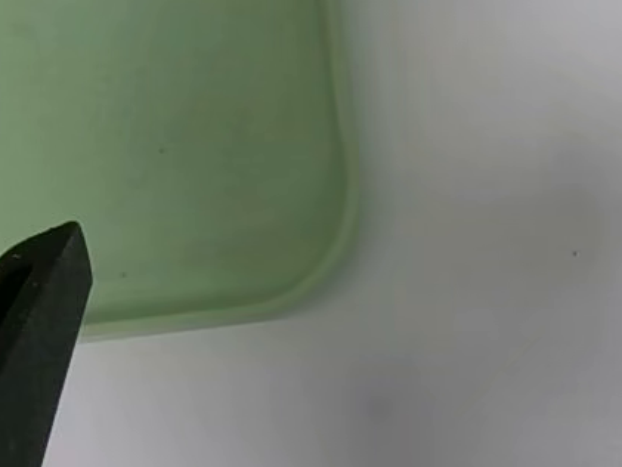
What depth does the camera see the spot at pixel (443, 321) at? [cm] Number only.

25.5

Give me the range from the camera to the spot at pixel (469, 77). [cm] Number only.

25.6

Looking at this photo, what's the depth of the spot at pixel (244, 194)? [cm] Number only.

27.5

Camera distance of the spot at pixel (532, 213)? [cm] Number only.

24.8

